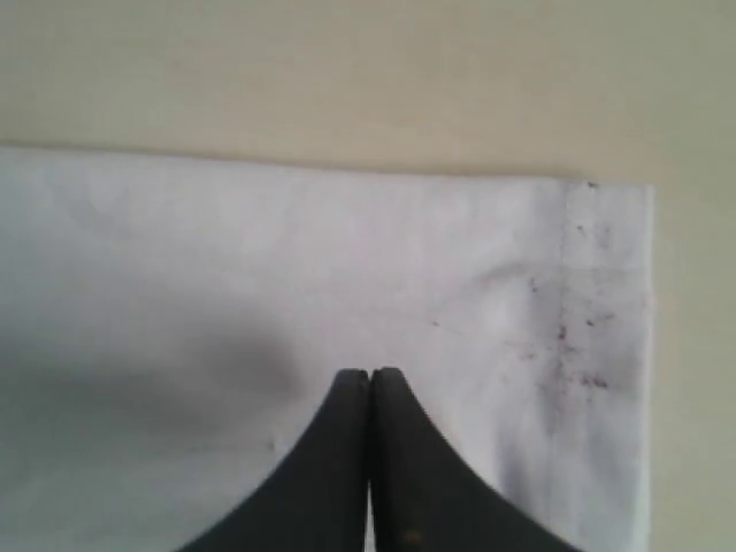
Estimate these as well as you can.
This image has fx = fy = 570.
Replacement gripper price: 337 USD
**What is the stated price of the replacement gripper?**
The stated price of the replacement gripper is 337 USD.

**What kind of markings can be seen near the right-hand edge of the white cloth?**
Small dark spots and smudges

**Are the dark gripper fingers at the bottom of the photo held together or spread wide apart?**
The dark gripper fingers are held together.

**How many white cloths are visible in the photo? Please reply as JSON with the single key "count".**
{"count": 1}

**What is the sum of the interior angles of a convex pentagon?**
540 degrees

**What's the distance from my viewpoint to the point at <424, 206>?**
About 16.4 centimetres from the camera.

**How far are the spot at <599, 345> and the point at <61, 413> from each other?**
Around 14.7 centimetres.

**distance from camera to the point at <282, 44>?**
It's 17.9 centimetres away.

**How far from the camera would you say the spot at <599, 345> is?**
That's 15.2 centimetres.

